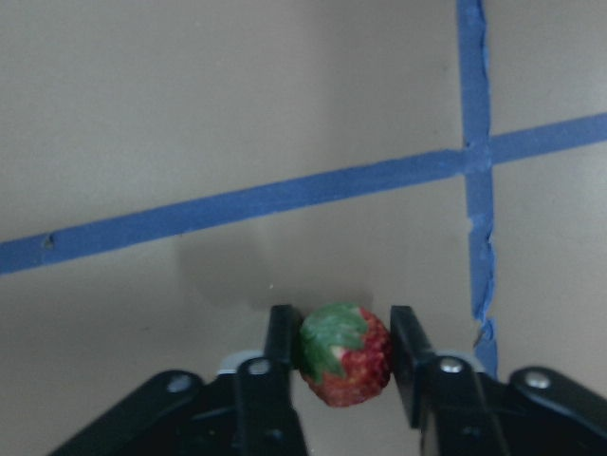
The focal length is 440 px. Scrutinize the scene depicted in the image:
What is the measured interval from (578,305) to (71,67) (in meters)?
0.192

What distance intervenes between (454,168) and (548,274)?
5.9cm

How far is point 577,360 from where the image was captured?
18.2 cm

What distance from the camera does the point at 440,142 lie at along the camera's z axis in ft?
0.471

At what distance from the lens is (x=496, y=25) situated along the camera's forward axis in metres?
0.135

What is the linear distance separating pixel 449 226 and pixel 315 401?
0.081m

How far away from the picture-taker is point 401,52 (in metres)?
0.133

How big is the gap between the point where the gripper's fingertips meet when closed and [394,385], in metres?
0.032

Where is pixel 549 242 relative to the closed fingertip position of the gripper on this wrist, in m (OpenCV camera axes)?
(0.076, -0.033, 0.003)

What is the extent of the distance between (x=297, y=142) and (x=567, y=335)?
0.440 feet

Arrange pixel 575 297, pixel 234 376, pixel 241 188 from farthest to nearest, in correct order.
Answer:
pixel 575 297
pixel 241 188
pixel 234 376

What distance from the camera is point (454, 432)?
80mm

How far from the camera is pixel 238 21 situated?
0.403ft

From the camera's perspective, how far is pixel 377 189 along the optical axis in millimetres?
144

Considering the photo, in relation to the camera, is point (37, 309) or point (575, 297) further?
point (575, 297)

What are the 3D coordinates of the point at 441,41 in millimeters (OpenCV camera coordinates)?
(39, -56, 134)

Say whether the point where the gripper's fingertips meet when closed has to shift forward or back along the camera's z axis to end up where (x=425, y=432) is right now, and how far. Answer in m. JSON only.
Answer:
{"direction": "back", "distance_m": 0.060}

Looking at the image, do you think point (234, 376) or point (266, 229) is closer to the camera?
point (234, 376)

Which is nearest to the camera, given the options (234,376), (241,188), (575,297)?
(234,376)

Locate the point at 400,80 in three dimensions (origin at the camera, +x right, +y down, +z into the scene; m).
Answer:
(0.027, -0.044, 0.135)

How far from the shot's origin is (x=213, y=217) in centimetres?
13.8

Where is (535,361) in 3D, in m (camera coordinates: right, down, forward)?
(0.090, 0.054, 0.178)

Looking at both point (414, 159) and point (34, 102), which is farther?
point (414, 159)

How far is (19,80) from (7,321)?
2.90 inches

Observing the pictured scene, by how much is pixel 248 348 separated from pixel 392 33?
11.1cm

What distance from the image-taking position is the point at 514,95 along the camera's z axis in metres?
0.143

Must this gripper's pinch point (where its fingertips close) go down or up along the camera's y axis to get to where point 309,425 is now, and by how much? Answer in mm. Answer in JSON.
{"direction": "down", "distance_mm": 37}
